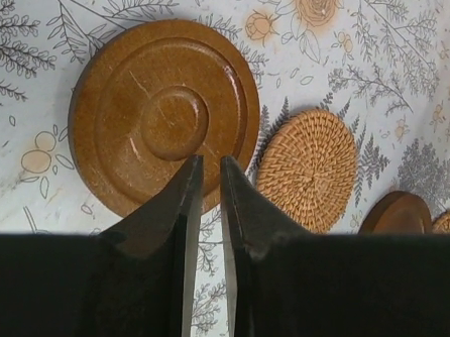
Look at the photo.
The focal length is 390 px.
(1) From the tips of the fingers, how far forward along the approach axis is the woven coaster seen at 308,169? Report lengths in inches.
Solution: 2.6
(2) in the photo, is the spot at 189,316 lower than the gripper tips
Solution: yes
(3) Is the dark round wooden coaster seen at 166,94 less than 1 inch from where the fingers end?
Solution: no
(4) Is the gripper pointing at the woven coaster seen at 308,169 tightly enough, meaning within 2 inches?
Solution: no
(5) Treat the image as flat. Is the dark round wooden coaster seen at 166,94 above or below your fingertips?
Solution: above
